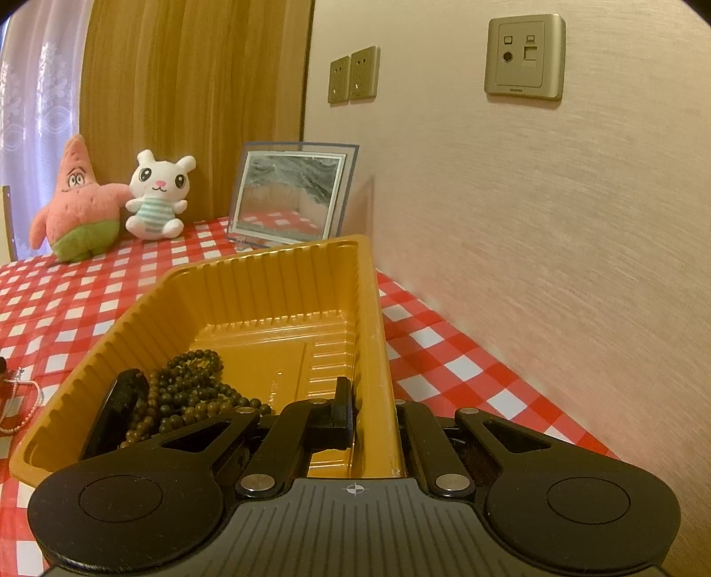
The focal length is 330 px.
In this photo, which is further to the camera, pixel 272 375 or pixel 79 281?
pixel 79 281

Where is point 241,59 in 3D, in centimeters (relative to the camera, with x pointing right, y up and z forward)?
(-23.5, 50.9, 51.5)

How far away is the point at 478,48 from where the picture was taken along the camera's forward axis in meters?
0.236

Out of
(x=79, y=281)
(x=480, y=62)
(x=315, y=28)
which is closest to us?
(x=480, y=62)

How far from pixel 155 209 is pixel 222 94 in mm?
275

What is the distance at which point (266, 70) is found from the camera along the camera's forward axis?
1.812 ft

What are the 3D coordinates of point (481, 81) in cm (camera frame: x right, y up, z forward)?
(12.0, 21.6, 24.9)

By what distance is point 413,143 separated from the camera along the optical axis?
36.3 centimetres

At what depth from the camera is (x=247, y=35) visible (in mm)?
490

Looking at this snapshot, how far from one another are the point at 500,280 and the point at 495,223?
0.176 feet

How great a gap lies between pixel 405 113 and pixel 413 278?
211 mm

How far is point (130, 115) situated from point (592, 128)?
2.390 ft

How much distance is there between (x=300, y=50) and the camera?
558mm

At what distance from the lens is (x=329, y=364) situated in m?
0.225

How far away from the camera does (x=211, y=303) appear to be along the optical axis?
0.887 ft

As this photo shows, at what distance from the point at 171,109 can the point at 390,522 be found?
2.393 feet

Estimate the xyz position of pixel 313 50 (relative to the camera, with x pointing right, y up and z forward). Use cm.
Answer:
(-9.1, 54.4, 55.0)

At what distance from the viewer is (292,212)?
46.8cm

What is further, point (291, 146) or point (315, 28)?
point (315, 28)

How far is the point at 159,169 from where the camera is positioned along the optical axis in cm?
49.8

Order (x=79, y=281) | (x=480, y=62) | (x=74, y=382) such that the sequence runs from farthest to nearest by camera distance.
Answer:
(x=79, y=281)
(x=480, y=62)
(x=74, y=382)

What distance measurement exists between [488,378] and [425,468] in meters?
0.239

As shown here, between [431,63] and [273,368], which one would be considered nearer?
[273,368]
